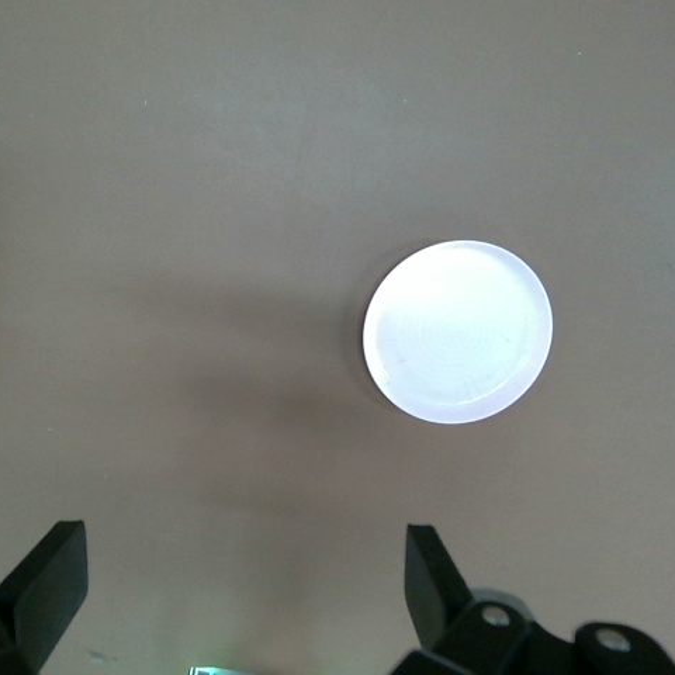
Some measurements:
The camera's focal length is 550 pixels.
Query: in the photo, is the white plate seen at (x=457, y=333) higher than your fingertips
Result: yes
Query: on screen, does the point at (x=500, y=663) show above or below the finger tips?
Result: below
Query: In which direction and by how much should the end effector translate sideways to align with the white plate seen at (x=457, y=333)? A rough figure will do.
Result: 19 cm to the right
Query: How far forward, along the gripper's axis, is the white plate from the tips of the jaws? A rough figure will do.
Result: 39 cm
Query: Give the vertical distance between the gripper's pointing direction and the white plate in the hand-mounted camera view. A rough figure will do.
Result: 2 cm up
